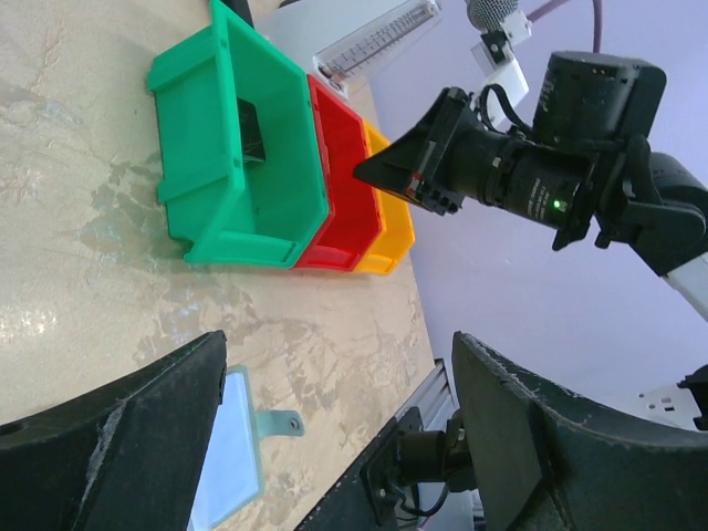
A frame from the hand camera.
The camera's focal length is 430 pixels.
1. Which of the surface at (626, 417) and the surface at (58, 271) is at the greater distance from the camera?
the surface at (58, 271)
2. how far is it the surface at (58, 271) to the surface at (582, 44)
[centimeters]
78.7 cm
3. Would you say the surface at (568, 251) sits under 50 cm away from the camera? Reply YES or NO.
NO
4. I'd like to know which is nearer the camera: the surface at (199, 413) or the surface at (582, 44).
the surface at (199, 413)
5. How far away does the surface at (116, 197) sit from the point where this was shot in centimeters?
28.7 cm
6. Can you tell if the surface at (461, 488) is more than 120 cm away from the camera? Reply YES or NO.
NO
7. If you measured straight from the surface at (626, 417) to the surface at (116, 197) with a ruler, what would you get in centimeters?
30.7 cm
